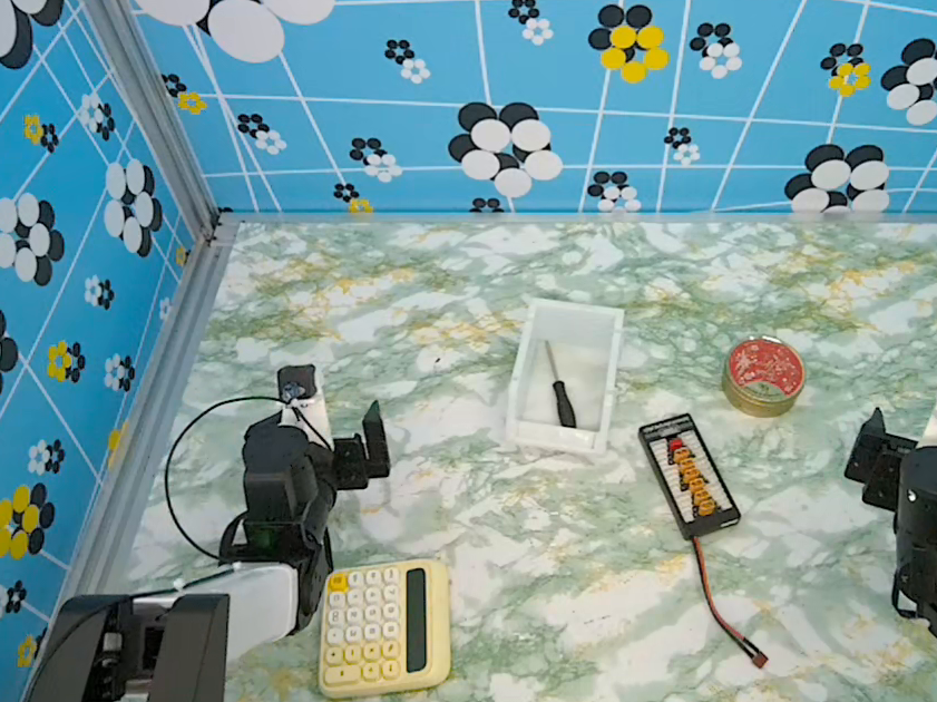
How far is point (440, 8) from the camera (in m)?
1.011
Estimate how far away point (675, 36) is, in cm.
104.6
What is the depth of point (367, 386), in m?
1.045
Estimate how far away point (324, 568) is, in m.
0.727
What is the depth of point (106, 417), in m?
1.041
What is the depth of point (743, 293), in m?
1.138
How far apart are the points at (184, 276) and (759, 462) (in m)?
0.862
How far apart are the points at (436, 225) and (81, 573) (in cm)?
62.7
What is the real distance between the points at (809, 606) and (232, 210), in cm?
97.7
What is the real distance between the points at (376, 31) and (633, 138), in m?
0.378
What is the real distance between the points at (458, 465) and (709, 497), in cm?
29.3
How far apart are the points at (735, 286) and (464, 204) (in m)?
0.429
